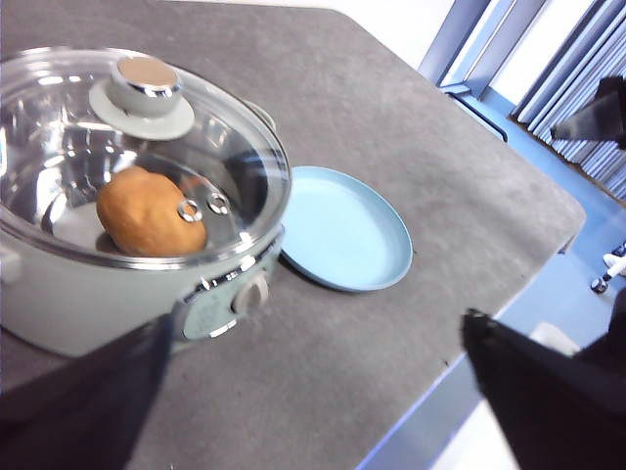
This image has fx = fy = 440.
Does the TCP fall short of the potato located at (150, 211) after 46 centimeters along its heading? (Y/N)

N

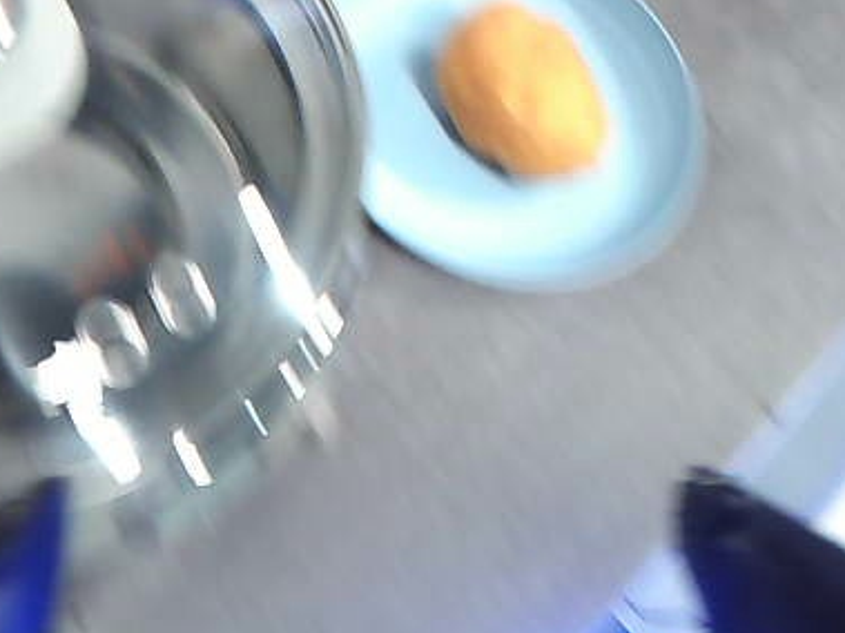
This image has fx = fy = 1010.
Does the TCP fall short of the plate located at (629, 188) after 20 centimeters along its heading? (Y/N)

Y

